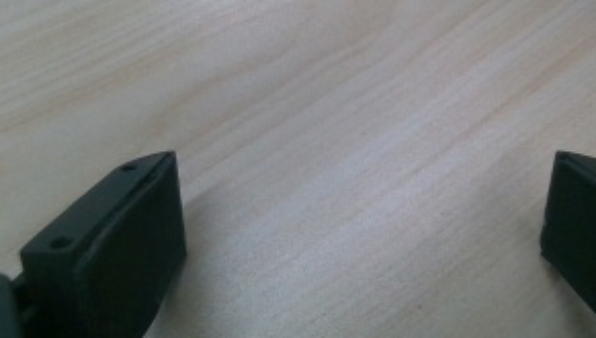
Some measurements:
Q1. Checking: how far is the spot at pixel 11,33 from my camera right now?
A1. 5.5 inches

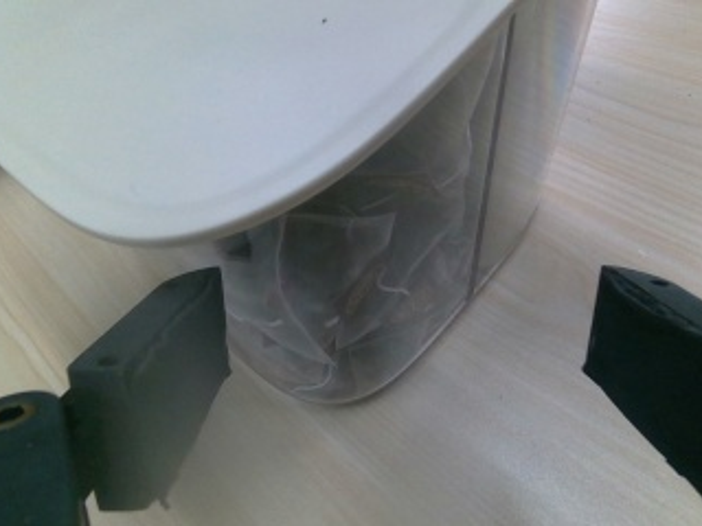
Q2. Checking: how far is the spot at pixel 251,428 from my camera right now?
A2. 6.8 inches

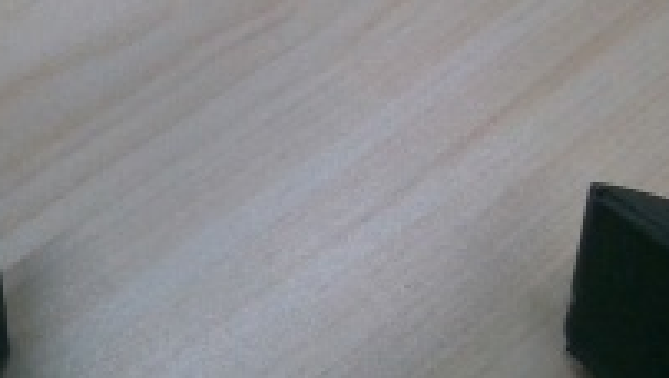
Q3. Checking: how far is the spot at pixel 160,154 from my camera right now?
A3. 4.7 inches

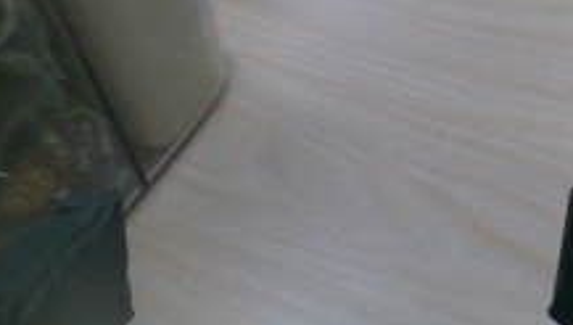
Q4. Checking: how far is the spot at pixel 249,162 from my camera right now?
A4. 8.2 inches

